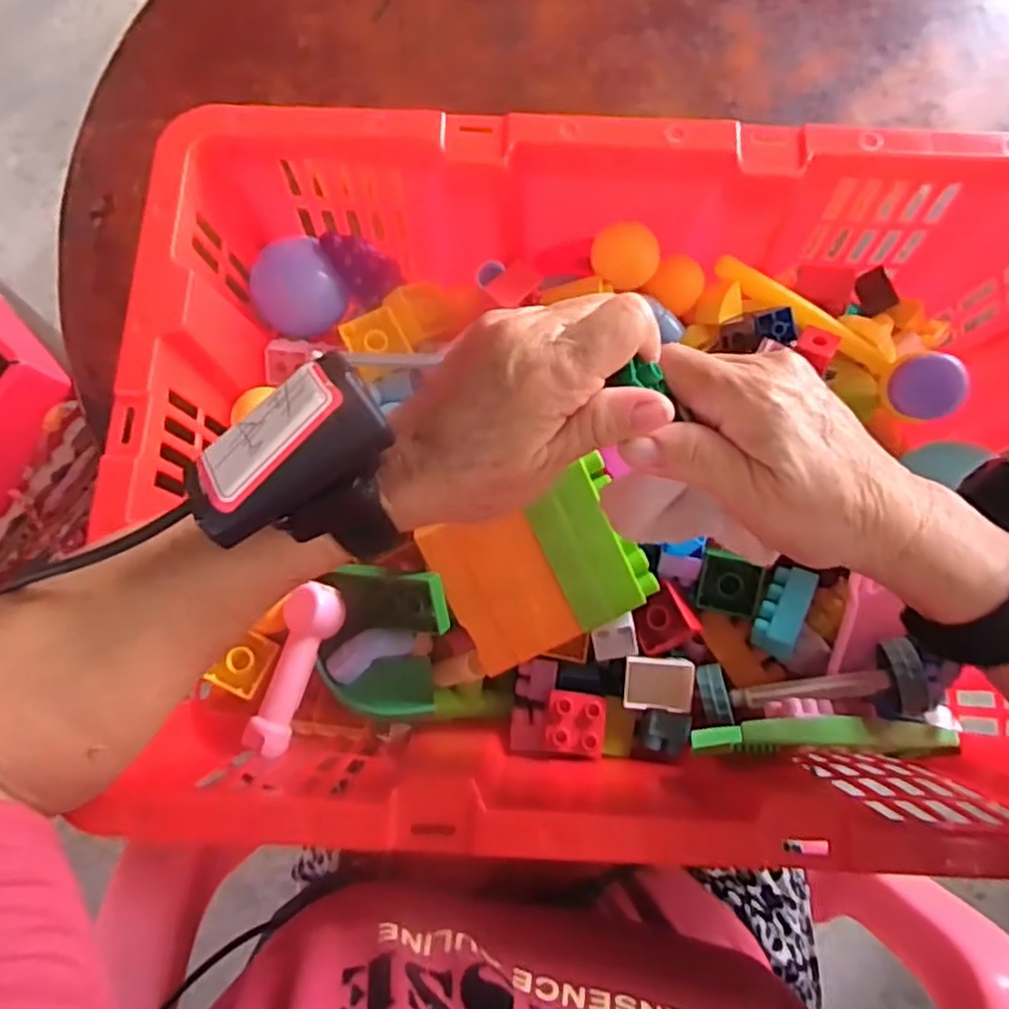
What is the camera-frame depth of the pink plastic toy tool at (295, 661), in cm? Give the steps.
Edges: (325, 584), (252, 749)
True size across the line of sight ≈ 9.5 cm
Apparent size = √((325 − 252)² + (749 − 584)²) = 180 px
Focal length ≈ 720 px
Distance from the camera = focal length × true size / apparent size = 720 × 9.5 / 180 = 38.0 cm
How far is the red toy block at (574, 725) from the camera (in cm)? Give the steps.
Edges: (574, 692), (574, 758)
True size across the line of sight ≈ 3.7 cm
Apparent size = 758 − 692 = 66 px
Distance from the camera = focal length × true size / apparent size = 720 × 3.7 / 66 = 40.4 cm
